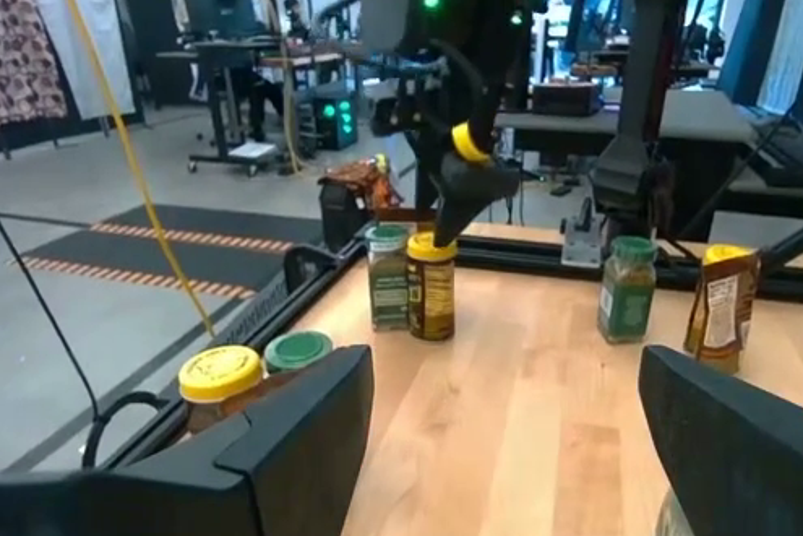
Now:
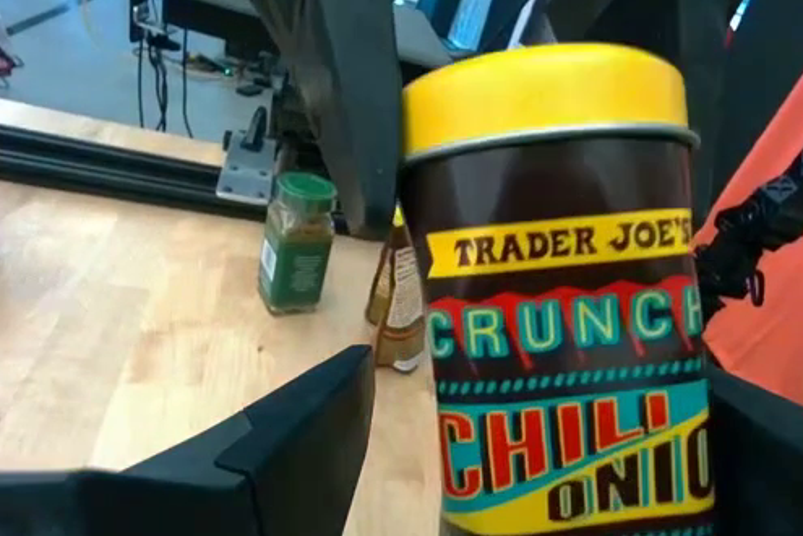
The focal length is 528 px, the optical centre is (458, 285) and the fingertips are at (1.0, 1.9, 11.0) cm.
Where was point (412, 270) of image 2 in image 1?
[725, 299]
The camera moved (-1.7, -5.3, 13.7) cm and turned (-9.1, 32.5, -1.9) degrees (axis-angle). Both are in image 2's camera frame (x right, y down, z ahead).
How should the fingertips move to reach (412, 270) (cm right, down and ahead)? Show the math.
Match in image 1: (725, 299)
Lens distortion: small
Corrected for the turn = (725, 299) rotated by (9.1, -32.5, 1.9) degrees = (407, 219)
Disparity in y = 219 − 270 = -51 px
Pixels from centre = 219 − 285 = -66 px
Depth = (focal length × move down − pixels from centre × move ahead) / disparity = (528 × (-5.3) − (-66) × 13.7) / (-51) = (-2798.4 − (-904.2)) / (-51) = -1894.2 / (-51) = 37.1 cm
Right of the camera = (x − centre x) × depth / focal length = (412 − 458) × 37.1 / 528 = -3.2 cm
Down from the camera = (y − centre y) × depth / focal length = (270 − 285) × 37.1 / 528 = -1.1 cm
From the fingertips = (right, down, depth) − fingertips = (-3.2, -1.1, 37.1) − (1.0, 1.9, 11.0) = (-4.2, -3.0, 26.1) cm
Is that point where the fingertips would close? no
